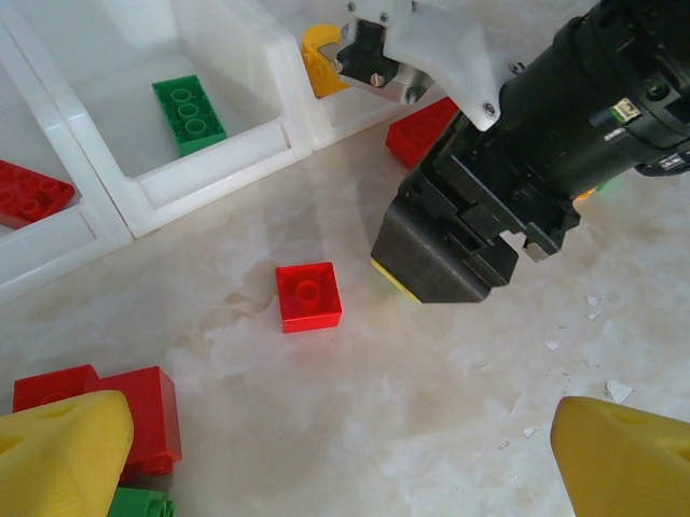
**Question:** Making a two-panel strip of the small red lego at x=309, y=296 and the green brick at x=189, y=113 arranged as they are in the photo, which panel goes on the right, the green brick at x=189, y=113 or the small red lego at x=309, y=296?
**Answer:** The small red lego.

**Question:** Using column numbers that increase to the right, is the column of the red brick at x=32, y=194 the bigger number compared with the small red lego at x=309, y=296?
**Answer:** No.

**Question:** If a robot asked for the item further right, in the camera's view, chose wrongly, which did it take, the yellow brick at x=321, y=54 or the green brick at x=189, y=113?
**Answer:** The green brick.

